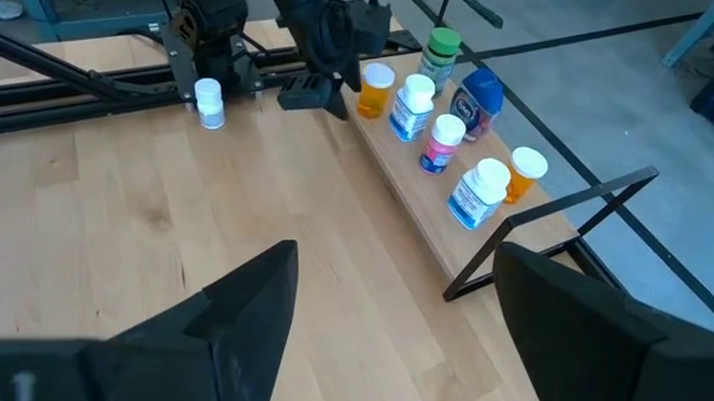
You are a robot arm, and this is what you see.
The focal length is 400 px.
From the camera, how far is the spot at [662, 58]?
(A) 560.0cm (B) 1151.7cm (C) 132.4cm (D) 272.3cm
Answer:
D
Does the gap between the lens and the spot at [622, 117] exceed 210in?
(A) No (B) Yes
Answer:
A
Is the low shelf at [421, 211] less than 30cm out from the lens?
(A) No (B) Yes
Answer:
A
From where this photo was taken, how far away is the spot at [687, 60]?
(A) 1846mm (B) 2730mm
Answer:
B
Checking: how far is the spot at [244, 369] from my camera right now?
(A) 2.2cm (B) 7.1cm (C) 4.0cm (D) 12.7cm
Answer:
B
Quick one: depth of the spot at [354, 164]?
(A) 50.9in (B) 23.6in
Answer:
B
